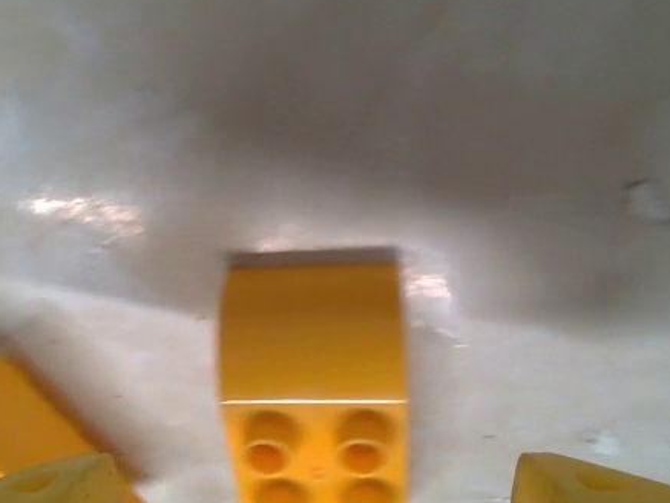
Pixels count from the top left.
### am i right that point (279, 206) is further from camera than point (449, 425)
no

### If I drew a straight line from point (568, 78) to point (279, 206), how long would it be in m? Round it.
around 0.05 m

### From where this photo was taken, how far away is point (538, 313) in m? Round it.
around 0.11 m

### Guess how far point (101, 224) is from the lens. [m] Round it.
around 0.11 m

### distance camera point (577, 86)
[m] Round it.
around 0.09 m

### Is point (568, 78) more than 0.05 m from where the picture was taken?
yes

### Find the real distance, not the image one, between point (101, 224) and point (227, 14). [m] Round it.
around 0.04 m

